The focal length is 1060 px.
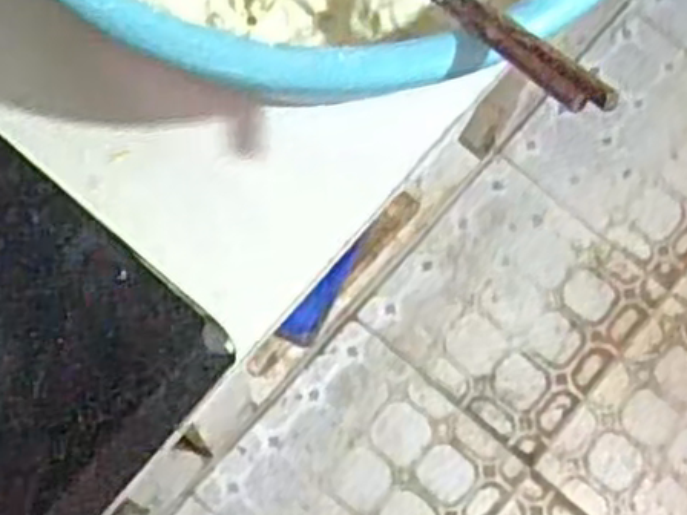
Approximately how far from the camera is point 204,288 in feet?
1.820

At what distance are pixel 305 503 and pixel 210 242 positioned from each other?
0.780 m

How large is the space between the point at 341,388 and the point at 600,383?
0.322 m

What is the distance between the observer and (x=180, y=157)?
563mm

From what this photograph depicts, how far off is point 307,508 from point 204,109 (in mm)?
808

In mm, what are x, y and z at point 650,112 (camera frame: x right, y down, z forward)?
(413, -195, 1435)

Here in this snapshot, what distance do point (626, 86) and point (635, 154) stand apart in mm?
101

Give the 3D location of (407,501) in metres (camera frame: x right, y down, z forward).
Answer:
(0.076, 0.293, 1.284)

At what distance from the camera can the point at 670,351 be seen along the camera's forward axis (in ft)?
4.395

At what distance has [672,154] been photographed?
141.3 centimetres

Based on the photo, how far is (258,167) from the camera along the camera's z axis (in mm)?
564

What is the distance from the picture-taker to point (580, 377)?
1.332 m

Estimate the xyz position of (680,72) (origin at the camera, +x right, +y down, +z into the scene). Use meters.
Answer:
(0.456, -0.251, 1.449)

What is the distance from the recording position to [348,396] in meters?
1.307

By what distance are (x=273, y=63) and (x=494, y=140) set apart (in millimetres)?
899

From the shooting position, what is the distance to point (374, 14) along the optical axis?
0.520m

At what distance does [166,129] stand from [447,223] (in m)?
0.809

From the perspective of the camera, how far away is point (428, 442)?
1.297m
